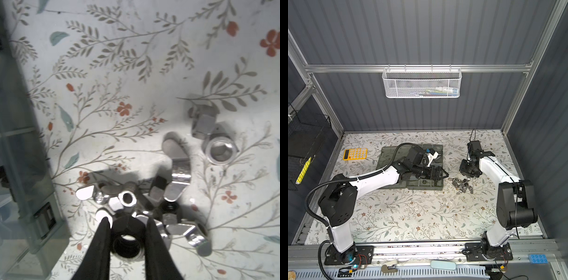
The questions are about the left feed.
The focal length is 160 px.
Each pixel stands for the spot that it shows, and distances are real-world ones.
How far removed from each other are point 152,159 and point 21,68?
0.586 feet

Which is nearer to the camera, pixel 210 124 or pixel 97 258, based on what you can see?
pixel 97 258

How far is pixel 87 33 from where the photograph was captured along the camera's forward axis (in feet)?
0.49

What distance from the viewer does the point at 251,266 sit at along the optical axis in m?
0.17

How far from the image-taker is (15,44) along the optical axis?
0.17 m

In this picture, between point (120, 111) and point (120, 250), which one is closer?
point (120, 250)

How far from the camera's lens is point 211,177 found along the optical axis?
0.15 meters

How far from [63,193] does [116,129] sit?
0.355 ft

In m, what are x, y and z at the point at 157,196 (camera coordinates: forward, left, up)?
(0.147, -0.015, -0.048)

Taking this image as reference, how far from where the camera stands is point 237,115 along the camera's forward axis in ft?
0.46

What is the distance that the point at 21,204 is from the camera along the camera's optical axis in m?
0.15

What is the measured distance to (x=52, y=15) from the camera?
0.15 m

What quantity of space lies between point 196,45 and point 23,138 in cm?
18.9

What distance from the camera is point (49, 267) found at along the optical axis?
0.17 m

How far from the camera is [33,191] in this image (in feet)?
0.53

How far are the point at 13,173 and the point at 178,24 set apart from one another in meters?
0.20

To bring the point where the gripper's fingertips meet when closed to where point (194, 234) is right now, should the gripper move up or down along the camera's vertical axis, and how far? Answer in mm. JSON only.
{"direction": "down", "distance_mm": 35}

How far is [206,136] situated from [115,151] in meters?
0.09

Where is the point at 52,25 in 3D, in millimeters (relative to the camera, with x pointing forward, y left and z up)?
(154, 91, 111)

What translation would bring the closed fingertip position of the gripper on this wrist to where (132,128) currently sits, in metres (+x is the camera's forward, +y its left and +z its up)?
(0.065, 0.000, 0.059)

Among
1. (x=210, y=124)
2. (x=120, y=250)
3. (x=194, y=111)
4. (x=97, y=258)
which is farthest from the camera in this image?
(x=194, y=111)

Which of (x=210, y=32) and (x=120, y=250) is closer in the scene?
(x=120, y=250)

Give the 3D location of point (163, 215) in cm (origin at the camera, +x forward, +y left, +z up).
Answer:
(15.2, -2.1, -6.7)

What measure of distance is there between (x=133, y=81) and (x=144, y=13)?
54 millimetres

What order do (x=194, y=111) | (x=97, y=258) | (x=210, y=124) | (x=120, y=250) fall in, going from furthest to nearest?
(x=194, y=111) > (x=210, y=124) > (x=120, y=250) > (x=97, y=258)

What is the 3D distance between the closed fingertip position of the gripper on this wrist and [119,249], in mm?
12

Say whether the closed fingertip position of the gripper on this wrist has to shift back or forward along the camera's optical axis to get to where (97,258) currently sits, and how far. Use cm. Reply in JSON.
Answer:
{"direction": "back", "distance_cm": 3.3}
